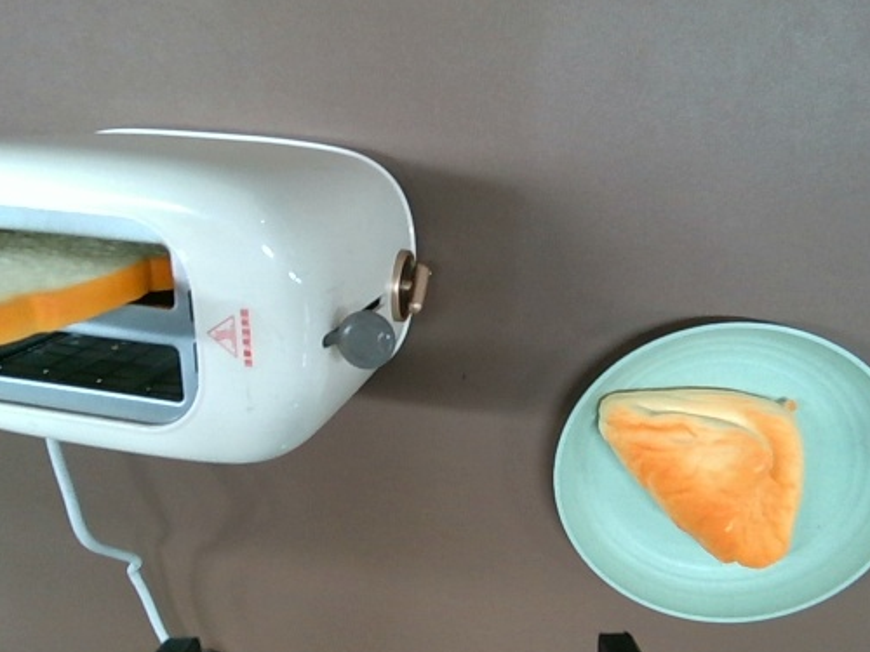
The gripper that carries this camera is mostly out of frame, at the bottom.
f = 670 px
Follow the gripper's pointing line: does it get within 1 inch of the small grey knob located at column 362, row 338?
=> No
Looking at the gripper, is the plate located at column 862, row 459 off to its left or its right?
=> Right
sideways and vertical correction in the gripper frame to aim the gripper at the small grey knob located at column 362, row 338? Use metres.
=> 0.026 metres to the left; 0.063 metres up
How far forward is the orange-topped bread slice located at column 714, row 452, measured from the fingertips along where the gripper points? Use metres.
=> About 0.215 metres
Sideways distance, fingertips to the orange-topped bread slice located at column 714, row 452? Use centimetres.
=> 15.4 centimetres to the right
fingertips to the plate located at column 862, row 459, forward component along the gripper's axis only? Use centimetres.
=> About 23.5 centimetres
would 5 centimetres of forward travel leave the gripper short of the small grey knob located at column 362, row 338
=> Yes
